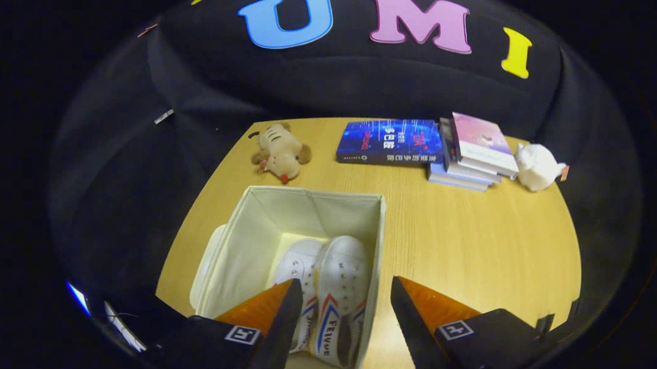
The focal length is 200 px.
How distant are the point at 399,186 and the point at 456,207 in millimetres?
146

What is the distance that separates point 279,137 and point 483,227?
0.593 m

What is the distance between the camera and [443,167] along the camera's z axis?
1.428 ft

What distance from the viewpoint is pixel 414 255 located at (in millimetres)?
331

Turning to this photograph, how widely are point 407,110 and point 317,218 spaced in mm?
635

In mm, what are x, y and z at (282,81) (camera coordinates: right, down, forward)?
(-186, -464, 693)

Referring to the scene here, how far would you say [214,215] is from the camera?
1.589 ft

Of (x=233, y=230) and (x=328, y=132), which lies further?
(x=328, y=132)

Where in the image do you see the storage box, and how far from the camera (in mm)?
(310,218), 328 mm

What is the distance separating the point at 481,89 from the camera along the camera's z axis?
1.745 feet

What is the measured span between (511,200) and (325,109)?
739mm

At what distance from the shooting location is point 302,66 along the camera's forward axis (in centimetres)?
62.7

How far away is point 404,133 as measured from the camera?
0.513m

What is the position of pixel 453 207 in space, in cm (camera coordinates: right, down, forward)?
(28.0, 5.3, 39.4)

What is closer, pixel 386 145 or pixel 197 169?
pixel 386 145

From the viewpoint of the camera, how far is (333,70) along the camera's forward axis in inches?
24.75

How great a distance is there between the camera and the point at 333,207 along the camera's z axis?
11.26 inches

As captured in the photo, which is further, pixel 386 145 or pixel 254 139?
pixel 254 139
